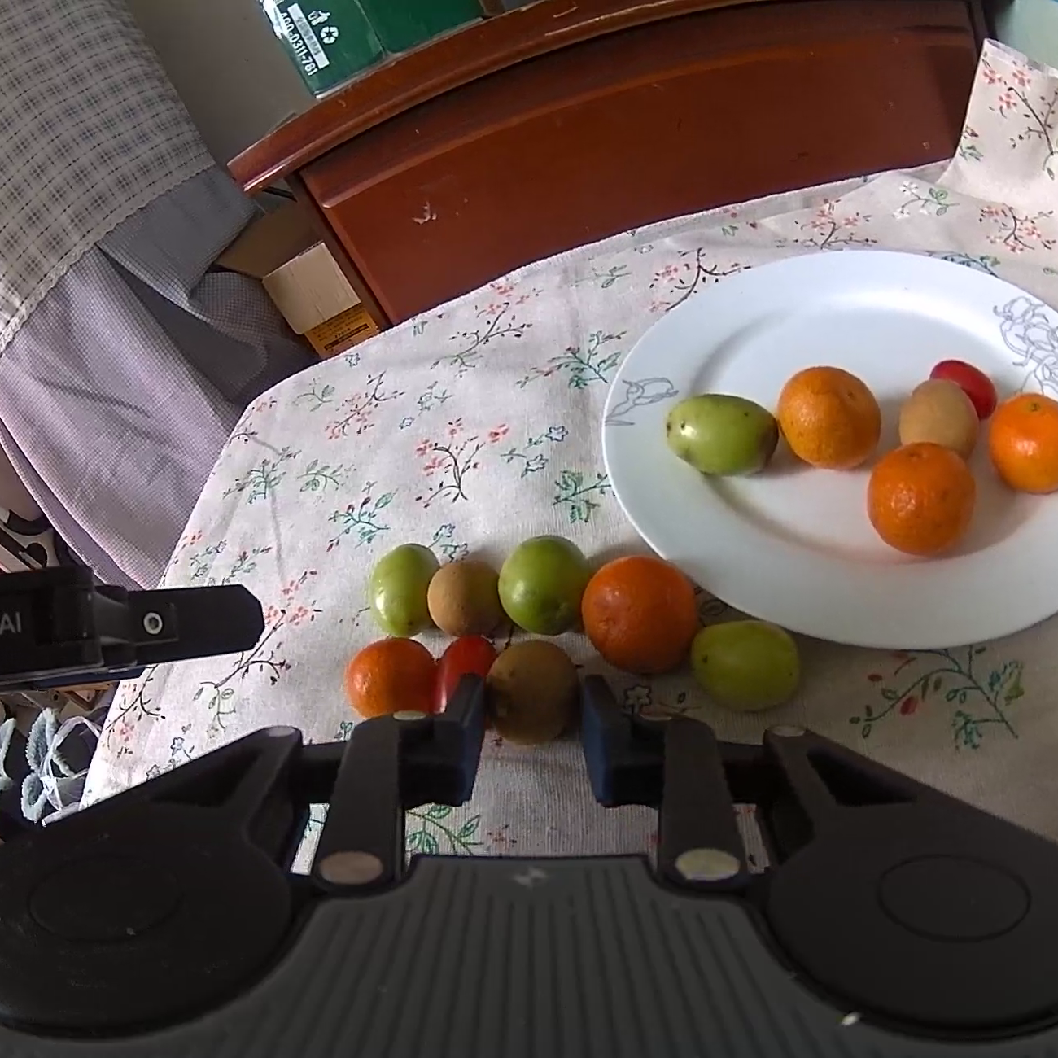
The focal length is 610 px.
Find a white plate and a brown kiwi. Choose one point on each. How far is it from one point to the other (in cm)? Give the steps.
White plate: pixel (820, 587), depth: about 15.3 cm
Brown kiwi: pixel (531, 692), depth: about 14.0 cm
Difference in the image plane: about 8.3 cm
Depth difference = 15.3 - 14.0 = 1.3 cm
Distance = sqrt(difference in the image plane^2 + depth difference^2) = sqrt(8.3^2 + 1.3^2) = 8.4 cm
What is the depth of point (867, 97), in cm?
23.7
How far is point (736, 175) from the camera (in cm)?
29.6
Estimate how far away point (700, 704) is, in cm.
15.7
